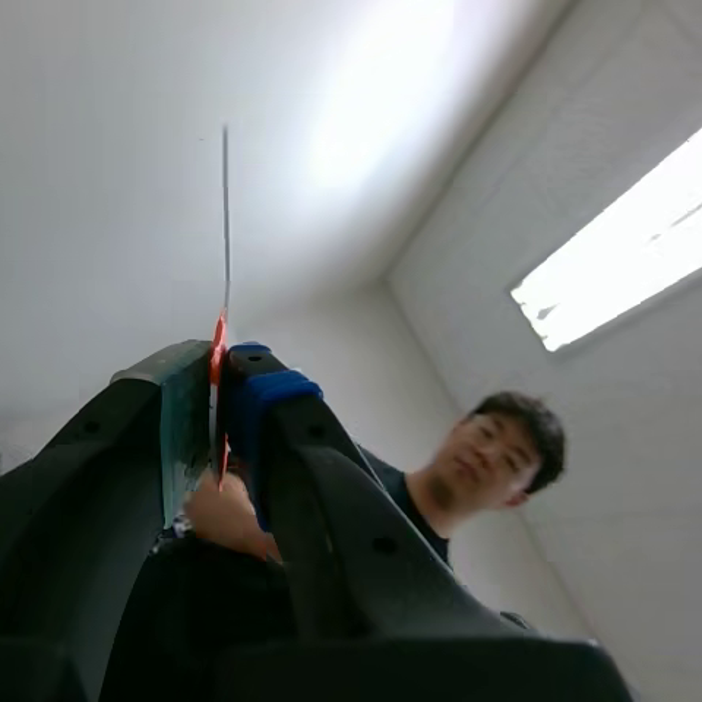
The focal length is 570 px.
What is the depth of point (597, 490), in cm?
191.2
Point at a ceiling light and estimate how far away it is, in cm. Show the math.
Location: (632, 236)
Edge pixels: (617, 199), (684, 278)
Apparent span = √((684 − 617)² + (278 − 199)²) = 104 px
Real span ≈ 25.0 cm
Depth = focal length × real span ÷ apparent span = 570 × 25.0 ÷ 104 = 137.0 cm
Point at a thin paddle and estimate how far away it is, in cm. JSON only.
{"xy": [225, 220], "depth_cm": 161.5}
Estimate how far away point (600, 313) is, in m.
1.634
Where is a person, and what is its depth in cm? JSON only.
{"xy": [486, 468], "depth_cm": 81.4}
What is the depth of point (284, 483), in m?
0.093
